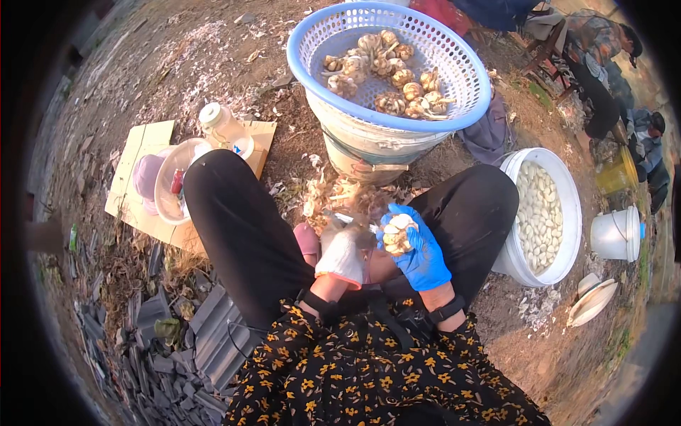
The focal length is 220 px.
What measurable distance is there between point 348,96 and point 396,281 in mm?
339

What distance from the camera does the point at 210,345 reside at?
46.7 cm

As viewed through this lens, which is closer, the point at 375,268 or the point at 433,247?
the point at 433,247

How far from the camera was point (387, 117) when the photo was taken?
9.68 inches

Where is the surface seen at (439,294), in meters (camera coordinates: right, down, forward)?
(0.132, 0.129, 0.319)

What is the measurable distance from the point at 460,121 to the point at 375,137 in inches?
5.33

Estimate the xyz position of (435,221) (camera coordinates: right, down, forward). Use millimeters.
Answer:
(135, 12, 366)

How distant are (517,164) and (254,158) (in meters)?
0.733

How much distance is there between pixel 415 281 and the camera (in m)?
0.333

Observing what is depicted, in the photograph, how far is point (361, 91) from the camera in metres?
0.373

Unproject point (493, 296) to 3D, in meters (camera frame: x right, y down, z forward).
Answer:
(0.516, 0.313, 0.672)

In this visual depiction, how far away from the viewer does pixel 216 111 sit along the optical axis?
1.366 feet

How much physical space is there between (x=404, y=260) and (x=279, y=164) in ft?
1.759

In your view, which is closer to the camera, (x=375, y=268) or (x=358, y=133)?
(x=358, y=133)

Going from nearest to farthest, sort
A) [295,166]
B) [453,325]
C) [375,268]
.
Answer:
[453,325], [375,268], [295,166]

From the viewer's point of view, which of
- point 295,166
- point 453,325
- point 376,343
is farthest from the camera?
point 295,166

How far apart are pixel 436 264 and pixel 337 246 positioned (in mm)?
155

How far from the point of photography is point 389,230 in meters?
0.321

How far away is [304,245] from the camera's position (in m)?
0.611

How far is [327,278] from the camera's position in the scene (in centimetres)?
33.1

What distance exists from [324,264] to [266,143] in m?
0.529

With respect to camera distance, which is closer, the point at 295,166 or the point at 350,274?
the point at 350,274

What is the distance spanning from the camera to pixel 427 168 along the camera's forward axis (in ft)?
2.328
